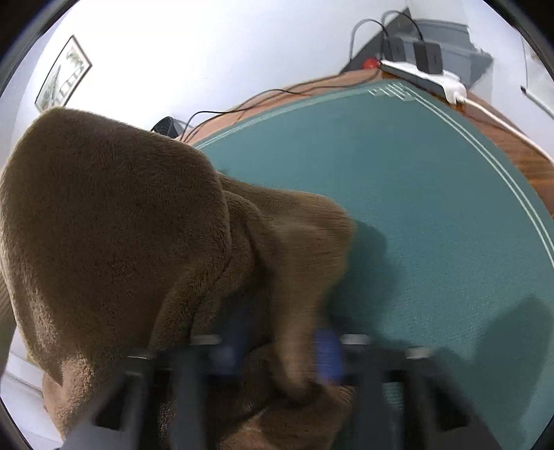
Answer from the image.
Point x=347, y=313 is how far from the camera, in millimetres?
The camera is 118 mm from point x=347, y=313.

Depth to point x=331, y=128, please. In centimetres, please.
Point x=331, y=128 sits about 23.7 cm away.

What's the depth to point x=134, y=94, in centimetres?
About 124.9 cm from the camera.

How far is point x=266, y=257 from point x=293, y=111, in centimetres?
I get 29.6 cm.

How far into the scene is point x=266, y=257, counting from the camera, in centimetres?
Maybe 12.0 cm.

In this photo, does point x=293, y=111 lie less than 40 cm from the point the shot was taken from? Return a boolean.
true

